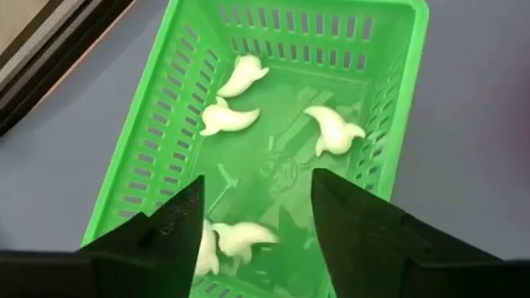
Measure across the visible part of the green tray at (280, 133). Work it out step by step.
Real size ≈ 11.5 cm
Opposite edges: (134, 94), (392, 187)
Size in pixels = √((392 - 134)² + (187 - 94)²) = 274 px
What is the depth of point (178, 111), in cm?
18.6
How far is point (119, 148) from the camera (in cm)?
15.7
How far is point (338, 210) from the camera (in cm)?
8.4
